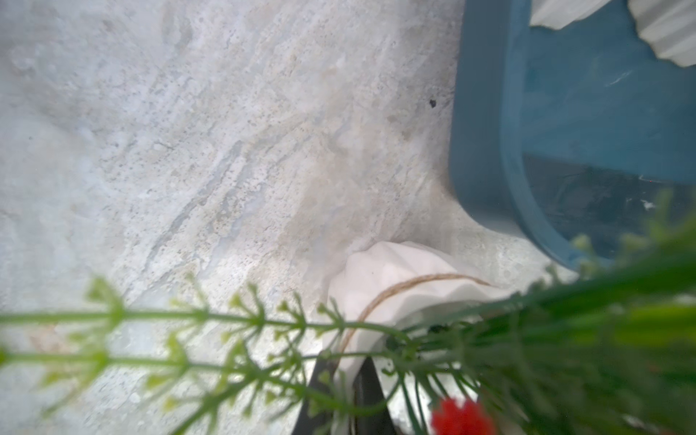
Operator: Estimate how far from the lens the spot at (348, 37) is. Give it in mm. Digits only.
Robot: 151
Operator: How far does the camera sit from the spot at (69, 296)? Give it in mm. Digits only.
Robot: 143
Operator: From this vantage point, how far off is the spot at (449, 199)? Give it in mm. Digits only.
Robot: 162
